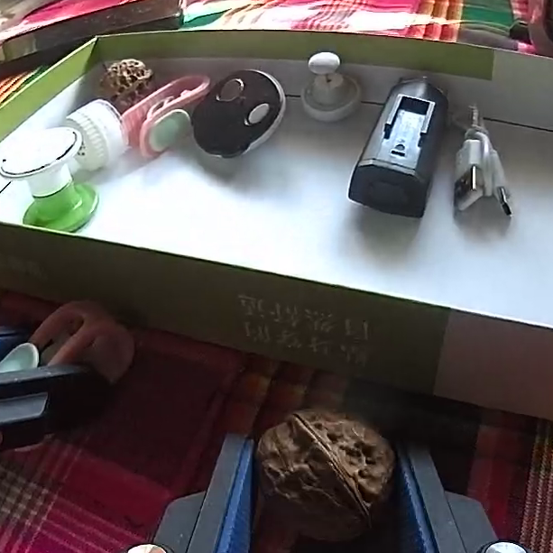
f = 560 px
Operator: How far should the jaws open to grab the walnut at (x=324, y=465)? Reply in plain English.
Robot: My estimate is 29 mm.
